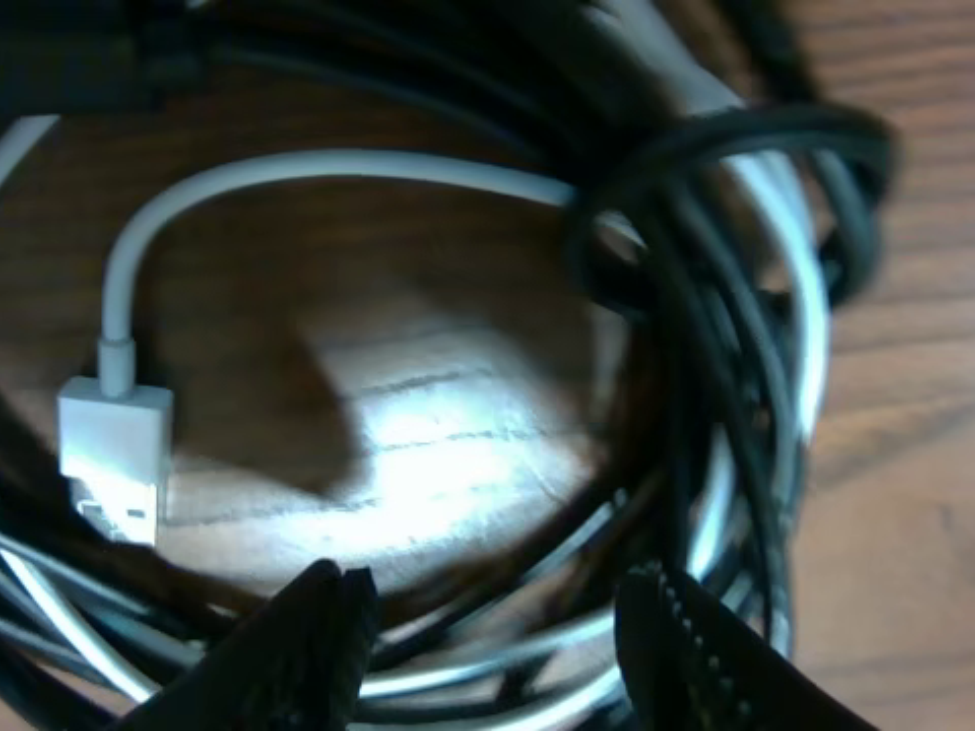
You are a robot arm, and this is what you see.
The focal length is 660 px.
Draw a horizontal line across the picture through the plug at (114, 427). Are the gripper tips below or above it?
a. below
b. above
a

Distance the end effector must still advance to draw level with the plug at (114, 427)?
0.8 cm

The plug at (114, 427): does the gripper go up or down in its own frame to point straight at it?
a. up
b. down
a

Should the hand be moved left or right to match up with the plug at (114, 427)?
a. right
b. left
b

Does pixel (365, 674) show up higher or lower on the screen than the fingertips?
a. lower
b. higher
a

